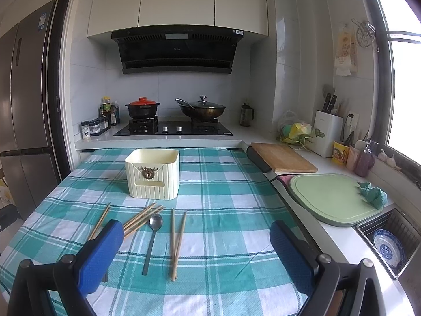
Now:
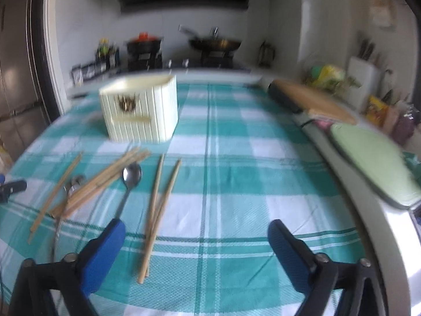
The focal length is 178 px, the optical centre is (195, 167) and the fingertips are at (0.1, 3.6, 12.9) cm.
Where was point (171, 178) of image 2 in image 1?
[182, 223]
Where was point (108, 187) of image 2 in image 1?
[139, 230]
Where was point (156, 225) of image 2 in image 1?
[177, 251]
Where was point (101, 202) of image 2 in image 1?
[136, 239]
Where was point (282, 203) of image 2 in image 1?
[253, 235]
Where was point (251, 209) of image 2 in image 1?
[233, 240]
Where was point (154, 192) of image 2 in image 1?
[172, 232]
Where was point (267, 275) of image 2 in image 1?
[245, 273]
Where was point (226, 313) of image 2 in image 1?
[225, 294]
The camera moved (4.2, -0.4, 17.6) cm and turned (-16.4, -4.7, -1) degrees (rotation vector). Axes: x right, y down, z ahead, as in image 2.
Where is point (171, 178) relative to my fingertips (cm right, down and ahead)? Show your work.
Same point in image 1: (182, 223)
Lens distortion: small
With the camera's turn undone = (182, 223) rotated by (16.4, 4.7, 1) degrees = (196, 170)
Disparity in x = 196 − 171 = 25 px
Pixels from centre = 196 − 195 = 1 px
Depth = (focal length × move right − pixels from centre × move ahead) / disparity = (178 × 4.2 − 1 × 17.6) / 25 = (747.6 − 17.6) / 25 = 730 / 25 = 29.2 cm
Right of the camera = (x − centre x) × depth / focal length = (171 − 195) × 29.2 / 178 = -3.9 cm
Down from the camera = (y − centre y) × depth / focal length = (178 − 167) × 29.2 / 178 = 1.8 cm
Offset = (right, down, depth) − fingertips = (-3.9, 1.8, 29.2) − (0.1, 3.6, 12.9) = (-4.0, -1.8, 16.3) cm
Between the fingers? no
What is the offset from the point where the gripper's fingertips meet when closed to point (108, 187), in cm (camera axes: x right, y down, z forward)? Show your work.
Same point in image 1: (139, 230)
Lens distortion: small
With the camera's turn undone = (139, 230) rotated by (16.4, 4.7, 1) degrees = (157, 175)
Disparity in x = 157 − 108 = 49 px
Pixels from centre = 157 − 195 = -38 px
Depth = (focal length × move right − pixels from centre × move ahead) / disparity = (178 × 4.2 − (-38) × 17.6) / 49 = (747.6 − (-668.8)) / 49 = 1416.4 / 49 = 28.9 cm
Right of the camera ≈ -15.6 cm
Down from the camera ≈ 3.6 cm
Offset = (right, down, depth) − fingertips = (-15.6, 3.6, 28.9) − (0.1, 3.6, 12.9) = (-15.7, 0.0, 16.0) cm
Between the fingers? no
